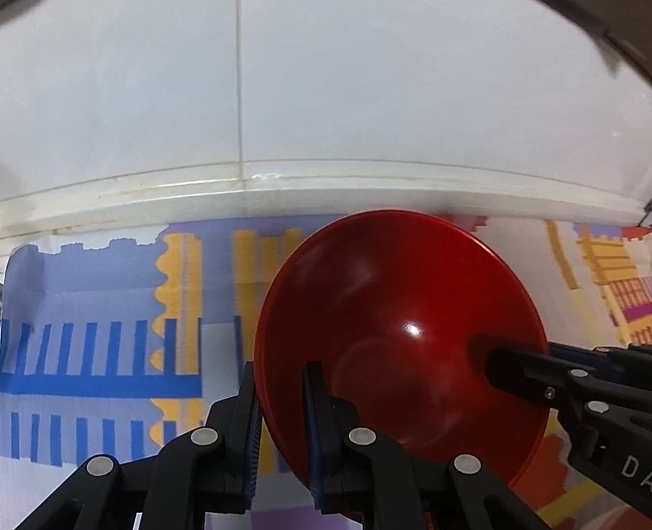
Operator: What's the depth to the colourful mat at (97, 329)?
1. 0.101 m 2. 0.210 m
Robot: 2.
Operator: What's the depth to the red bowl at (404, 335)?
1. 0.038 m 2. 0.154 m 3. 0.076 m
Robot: 2.
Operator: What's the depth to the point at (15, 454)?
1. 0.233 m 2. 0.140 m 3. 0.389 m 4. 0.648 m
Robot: 2.
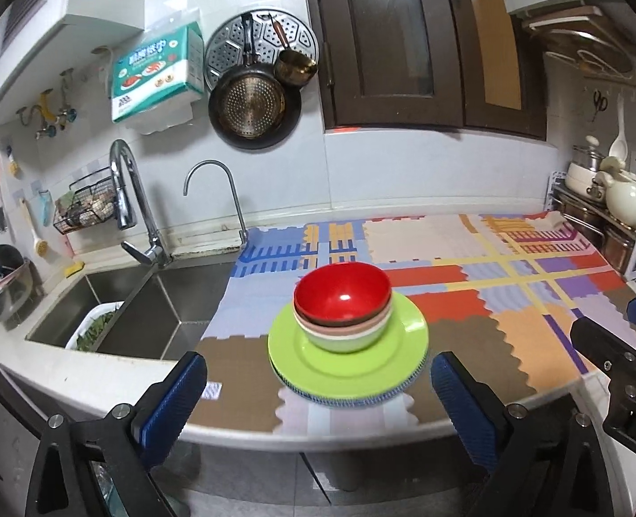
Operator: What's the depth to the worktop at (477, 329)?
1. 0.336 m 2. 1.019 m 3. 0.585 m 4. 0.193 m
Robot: 1.
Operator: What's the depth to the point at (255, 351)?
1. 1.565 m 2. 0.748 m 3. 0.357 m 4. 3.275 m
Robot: 3.
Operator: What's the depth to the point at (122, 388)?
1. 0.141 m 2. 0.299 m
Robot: 2.
